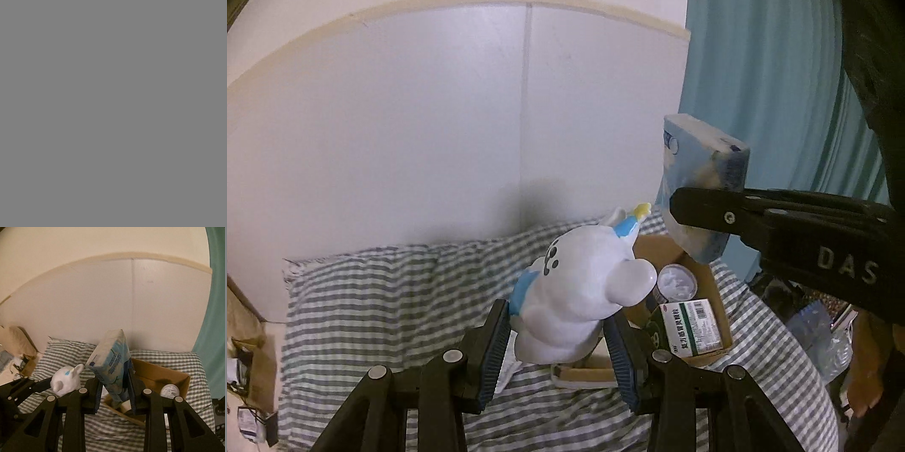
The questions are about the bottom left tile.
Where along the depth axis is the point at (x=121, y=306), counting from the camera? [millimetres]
422 millimetres
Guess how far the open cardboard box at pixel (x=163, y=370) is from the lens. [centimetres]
32 centimetres
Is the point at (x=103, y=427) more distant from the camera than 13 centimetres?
yes
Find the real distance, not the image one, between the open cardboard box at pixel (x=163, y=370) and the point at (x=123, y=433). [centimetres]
25 centimetres
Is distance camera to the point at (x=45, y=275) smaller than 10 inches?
no
